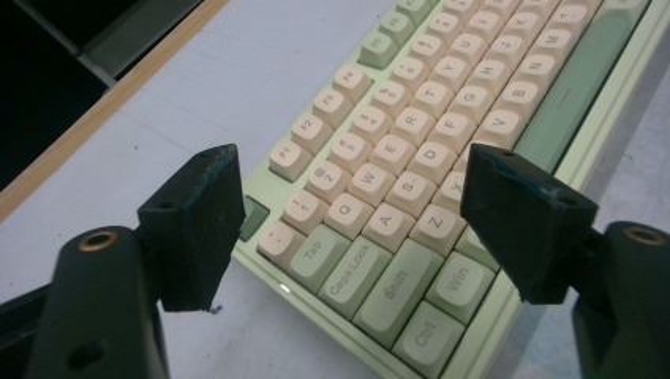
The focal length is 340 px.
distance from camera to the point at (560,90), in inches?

6.0 in

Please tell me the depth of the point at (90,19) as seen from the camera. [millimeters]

1283 mm

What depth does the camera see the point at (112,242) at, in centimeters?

7.1 cm

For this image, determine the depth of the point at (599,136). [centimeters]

14.6 cm

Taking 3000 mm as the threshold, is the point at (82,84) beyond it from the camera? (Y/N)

N

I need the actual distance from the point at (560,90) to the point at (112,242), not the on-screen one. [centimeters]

17.8 cm

